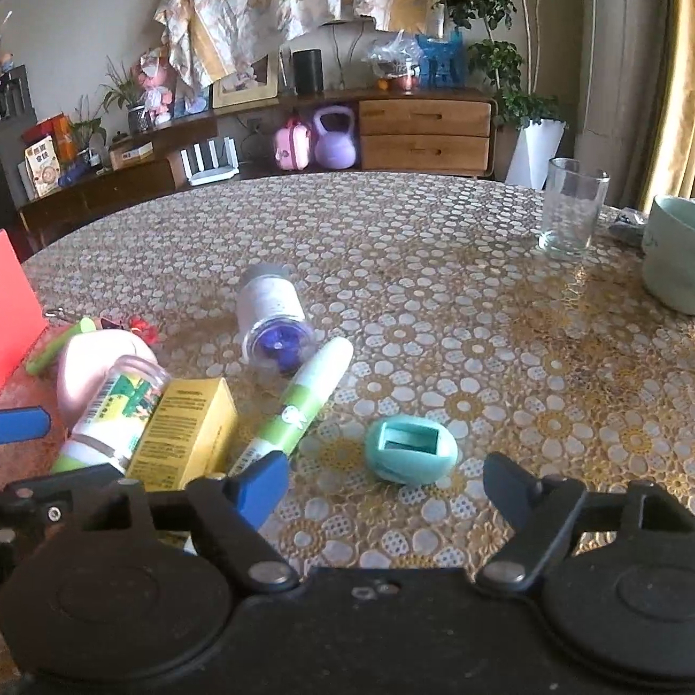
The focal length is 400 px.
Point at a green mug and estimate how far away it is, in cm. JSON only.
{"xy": [692, 252], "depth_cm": 21.4}
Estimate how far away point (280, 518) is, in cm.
16.1
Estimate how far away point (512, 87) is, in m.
1.27
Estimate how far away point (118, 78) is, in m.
1.28
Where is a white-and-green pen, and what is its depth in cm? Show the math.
Location: (312, 387)
Endpoints: (281, 402), (310, 422)
Size in the image = sqrt((310 - 281)**2 + (422 - 402)**2) = 35 px
True size ~ 1.7 cm
Distance = focal length * true size / size in the image = 400 * 1.7 / 35 = 19.4 cm
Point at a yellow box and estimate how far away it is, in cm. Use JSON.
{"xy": [187, 435], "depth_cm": 15.5}
